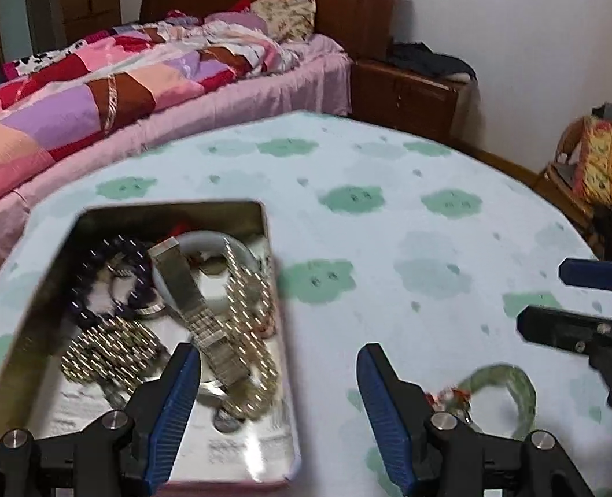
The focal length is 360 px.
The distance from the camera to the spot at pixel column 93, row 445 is 2.3in.
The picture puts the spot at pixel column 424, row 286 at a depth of 10.4in.
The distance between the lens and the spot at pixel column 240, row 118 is 42.8in.
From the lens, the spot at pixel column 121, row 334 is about 7.4in away.
